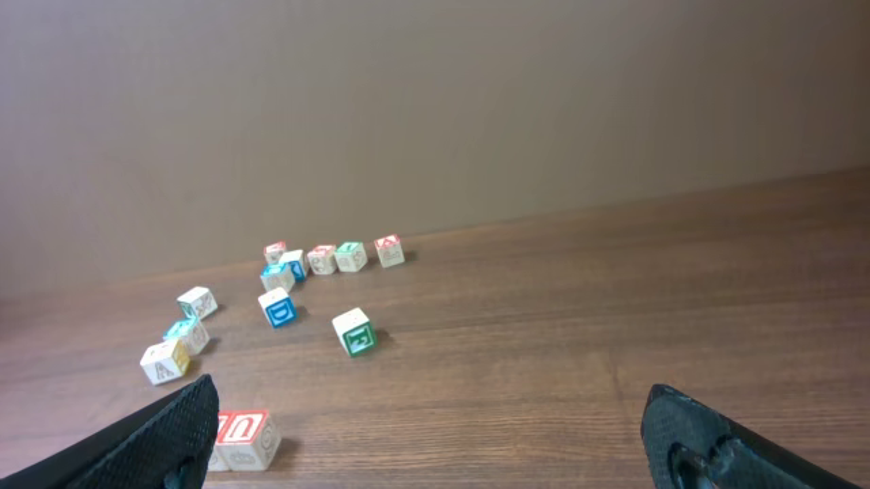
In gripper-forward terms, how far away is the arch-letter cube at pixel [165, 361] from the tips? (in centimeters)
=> 27.5 centimeters.
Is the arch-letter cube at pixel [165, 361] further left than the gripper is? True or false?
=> True.
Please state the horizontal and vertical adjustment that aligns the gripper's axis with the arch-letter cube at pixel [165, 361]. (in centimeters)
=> Left by 26.8 centimeters, down by 21.9 centimeters.
